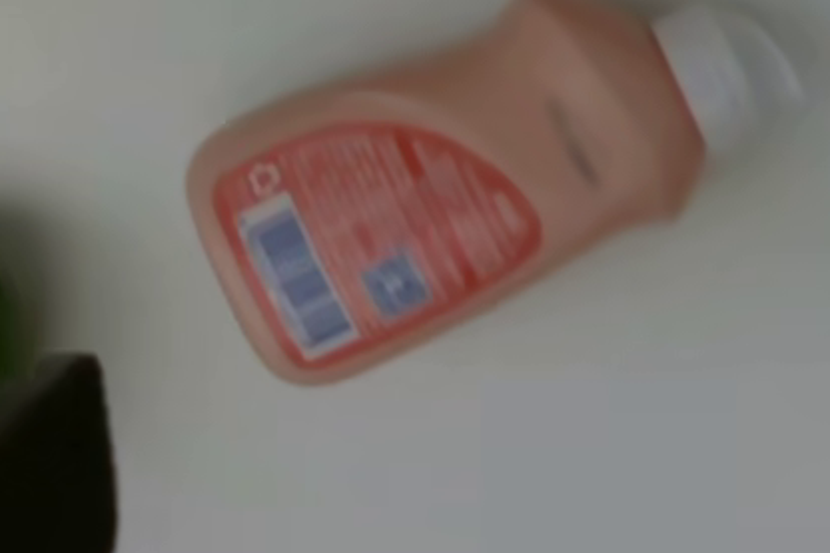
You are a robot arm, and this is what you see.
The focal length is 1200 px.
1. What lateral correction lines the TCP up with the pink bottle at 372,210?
Left 2.4 cm.
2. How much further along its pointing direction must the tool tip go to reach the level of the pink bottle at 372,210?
10.6 cm.
